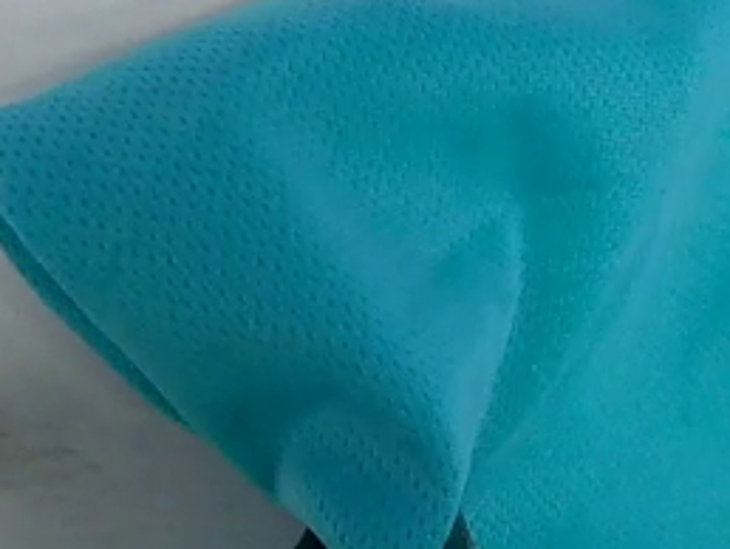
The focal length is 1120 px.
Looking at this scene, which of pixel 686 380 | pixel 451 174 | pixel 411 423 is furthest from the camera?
pixel 686 380

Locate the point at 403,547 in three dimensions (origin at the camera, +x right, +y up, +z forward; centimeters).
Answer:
(0.4, -2.8, 11.3)

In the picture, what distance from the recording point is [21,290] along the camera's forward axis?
0.155 metres

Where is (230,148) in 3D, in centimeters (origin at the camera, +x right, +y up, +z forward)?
(-1.5, 1.4, 13.2)

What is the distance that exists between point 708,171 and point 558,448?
2.13 inches

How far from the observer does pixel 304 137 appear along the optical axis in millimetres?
138

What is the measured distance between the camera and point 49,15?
6.08 inches

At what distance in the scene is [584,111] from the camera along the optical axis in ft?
0.538

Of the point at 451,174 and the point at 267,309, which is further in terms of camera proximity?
the point at 451,174

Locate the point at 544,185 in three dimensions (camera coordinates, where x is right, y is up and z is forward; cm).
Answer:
(2.7, 1.3, 16.4)

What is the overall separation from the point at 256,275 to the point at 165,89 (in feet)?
0.087

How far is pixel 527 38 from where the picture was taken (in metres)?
0.161

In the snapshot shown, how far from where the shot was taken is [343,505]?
117mm

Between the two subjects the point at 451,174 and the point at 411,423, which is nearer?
the point at 411,423

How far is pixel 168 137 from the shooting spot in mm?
132

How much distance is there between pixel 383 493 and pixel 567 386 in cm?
7.0

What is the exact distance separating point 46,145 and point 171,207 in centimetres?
1.7

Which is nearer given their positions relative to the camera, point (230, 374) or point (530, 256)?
point (230, 374)

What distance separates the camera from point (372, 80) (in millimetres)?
148

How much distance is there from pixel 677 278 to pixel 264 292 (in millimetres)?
92

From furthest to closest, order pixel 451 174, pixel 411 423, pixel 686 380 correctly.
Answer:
pixel 686 380
pixel 451 174
pixel 411 423

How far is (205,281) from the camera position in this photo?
12.7 cm

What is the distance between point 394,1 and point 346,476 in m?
0.068
